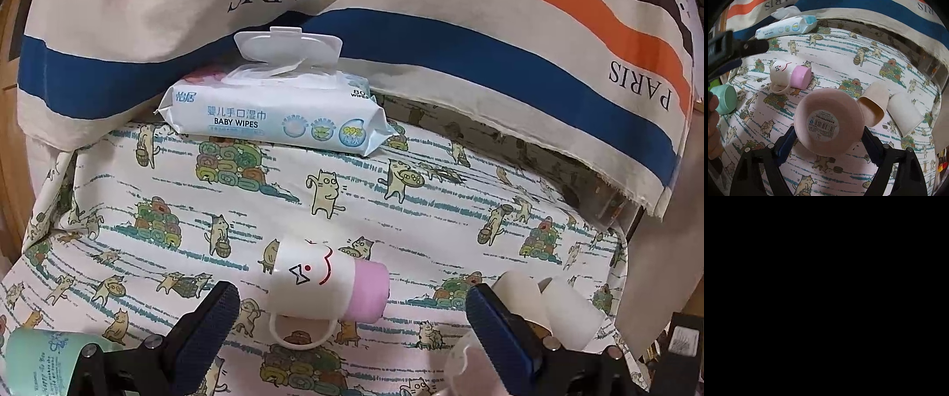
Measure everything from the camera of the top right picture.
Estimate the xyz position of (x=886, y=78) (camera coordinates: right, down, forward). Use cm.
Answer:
(16.7, -6.7, 22.3)

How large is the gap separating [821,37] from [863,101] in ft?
0.64

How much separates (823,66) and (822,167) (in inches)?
9.68

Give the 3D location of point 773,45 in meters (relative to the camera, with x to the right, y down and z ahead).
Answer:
(-0.188, -0.194, 0.231)

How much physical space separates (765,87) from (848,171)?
31.6 centimetres

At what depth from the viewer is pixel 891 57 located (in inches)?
7.27

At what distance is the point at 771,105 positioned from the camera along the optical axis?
0.21m

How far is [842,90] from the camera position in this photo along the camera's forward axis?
28.2cm

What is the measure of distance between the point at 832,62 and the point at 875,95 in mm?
143

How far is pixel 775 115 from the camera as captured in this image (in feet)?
0.62

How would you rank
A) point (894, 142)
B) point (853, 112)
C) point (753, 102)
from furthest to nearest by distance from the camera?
point (753, 102) → point (894, 142) → point (853, 112)

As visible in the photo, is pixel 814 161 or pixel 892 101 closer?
pixel 814 161

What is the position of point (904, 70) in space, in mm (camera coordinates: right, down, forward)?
(220, -89, 192)

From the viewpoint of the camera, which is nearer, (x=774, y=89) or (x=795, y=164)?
(x=795, y=164)

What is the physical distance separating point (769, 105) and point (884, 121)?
0.31 metres

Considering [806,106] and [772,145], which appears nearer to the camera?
[772,145]

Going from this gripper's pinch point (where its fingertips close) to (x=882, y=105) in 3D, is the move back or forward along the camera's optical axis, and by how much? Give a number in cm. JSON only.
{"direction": "forward", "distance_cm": 3.3}

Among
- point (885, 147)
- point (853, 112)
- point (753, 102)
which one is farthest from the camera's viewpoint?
point (753, 102)

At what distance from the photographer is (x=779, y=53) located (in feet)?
0.83

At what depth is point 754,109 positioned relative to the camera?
0.610 ft

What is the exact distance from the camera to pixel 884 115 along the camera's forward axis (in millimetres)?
157

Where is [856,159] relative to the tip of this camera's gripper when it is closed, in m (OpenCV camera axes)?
(0.051, 0.073, 0.015)

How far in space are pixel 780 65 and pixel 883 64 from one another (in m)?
0.28

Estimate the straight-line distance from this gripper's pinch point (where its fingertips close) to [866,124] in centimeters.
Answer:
11.5

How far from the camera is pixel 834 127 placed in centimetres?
10.0

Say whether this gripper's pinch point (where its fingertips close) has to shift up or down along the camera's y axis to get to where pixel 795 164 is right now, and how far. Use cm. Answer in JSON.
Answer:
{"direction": "down", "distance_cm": 7.1}

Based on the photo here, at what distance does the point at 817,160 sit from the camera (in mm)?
138
